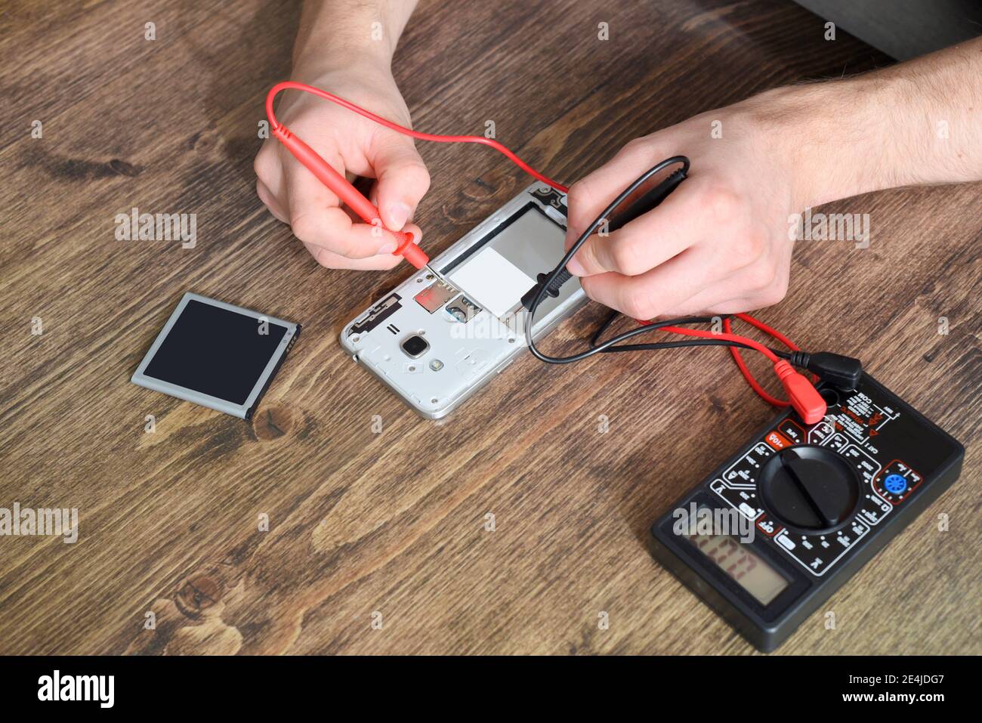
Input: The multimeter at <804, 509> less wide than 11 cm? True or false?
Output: true
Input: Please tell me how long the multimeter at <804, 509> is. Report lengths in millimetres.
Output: approximately 121 mm
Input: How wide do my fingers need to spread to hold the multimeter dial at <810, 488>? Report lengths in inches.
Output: approximately 1.7 in
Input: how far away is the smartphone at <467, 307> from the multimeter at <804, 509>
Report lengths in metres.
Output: approximately 0.177 m
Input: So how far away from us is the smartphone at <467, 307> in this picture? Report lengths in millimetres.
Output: approximately 631 mm
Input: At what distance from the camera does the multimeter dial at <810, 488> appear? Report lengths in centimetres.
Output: approximately 57.0 cm
